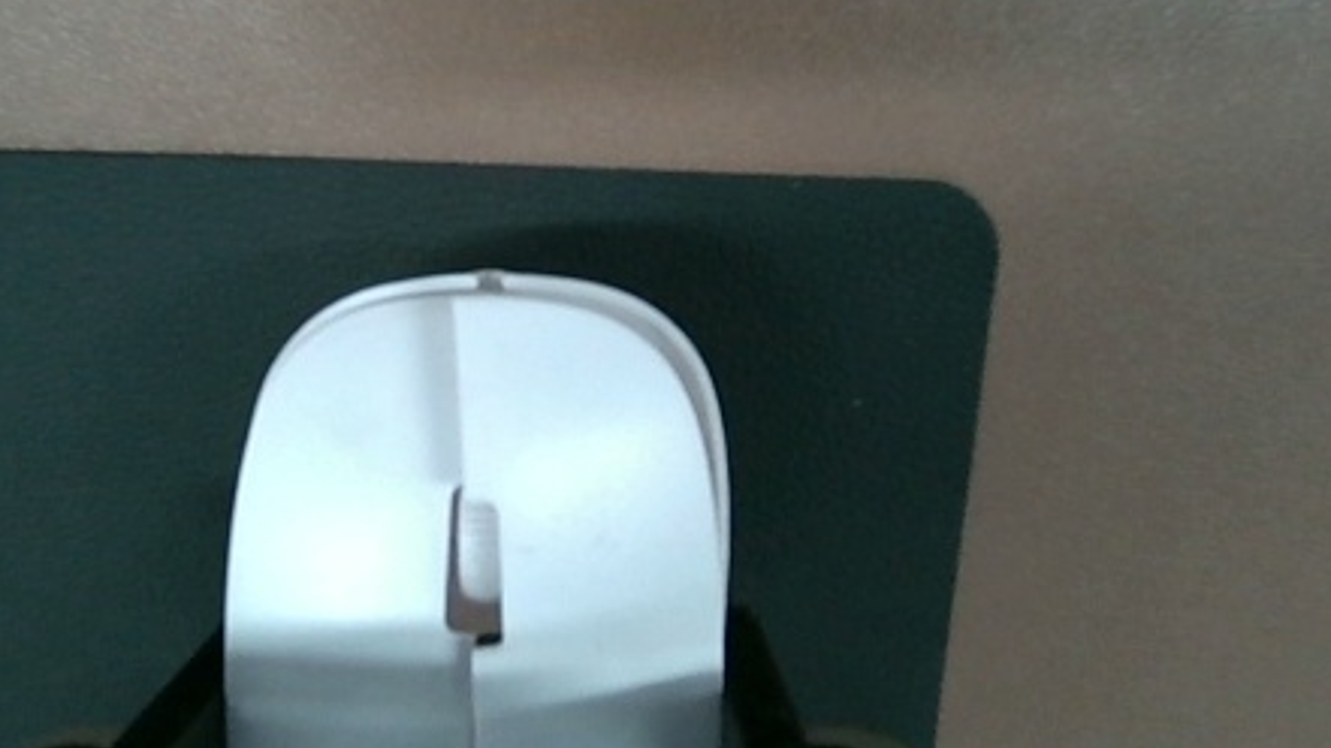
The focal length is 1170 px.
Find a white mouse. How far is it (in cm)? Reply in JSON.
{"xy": [475, 592], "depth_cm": 13.7}
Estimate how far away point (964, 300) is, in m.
0.168
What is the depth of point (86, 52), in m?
0.161
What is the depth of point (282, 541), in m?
0.138
